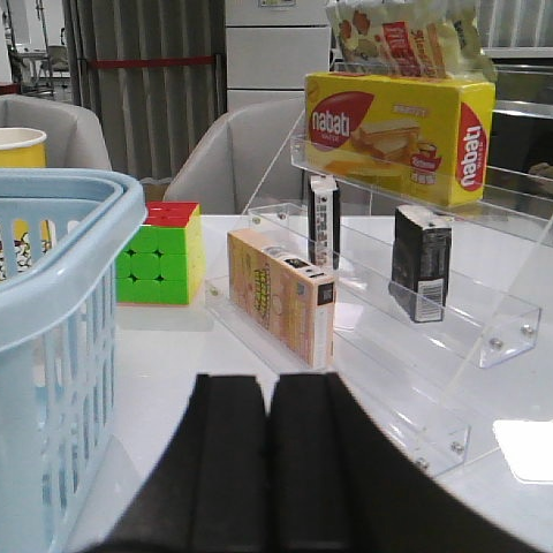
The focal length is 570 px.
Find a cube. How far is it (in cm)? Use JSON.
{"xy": [161, 252], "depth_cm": 59.2}
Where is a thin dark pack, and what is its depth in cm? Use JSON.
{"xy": [323, 224], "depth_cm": 49.5}
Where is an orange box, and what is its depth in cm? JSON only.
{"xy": [278, 294], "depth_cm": 50.8}
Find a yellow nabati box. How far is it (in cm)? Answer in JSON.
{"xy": [400, 104], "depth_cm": 45.6}
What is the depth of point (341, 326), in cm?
57.2
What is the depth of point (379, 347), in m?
0.536
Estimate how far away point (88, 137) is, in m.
1.050
